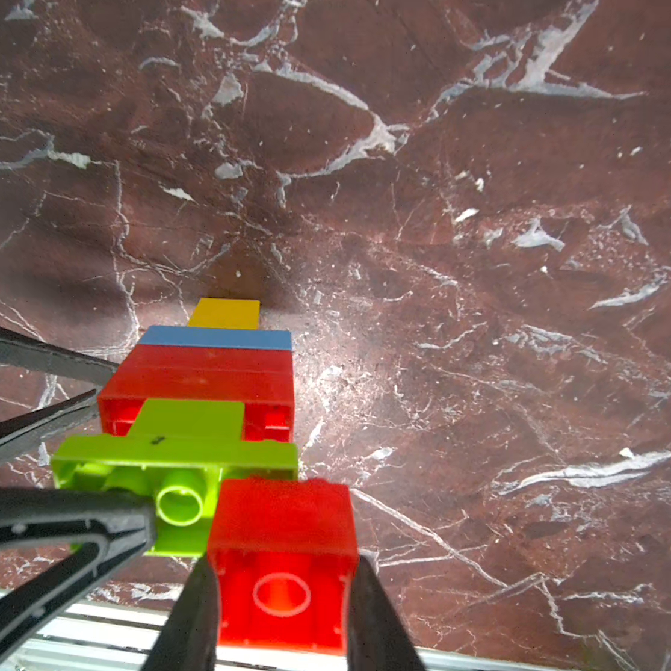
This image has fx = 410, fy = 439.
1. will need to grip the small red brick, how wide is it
1.3 inches
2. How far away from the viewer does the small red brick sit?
3.6 inches
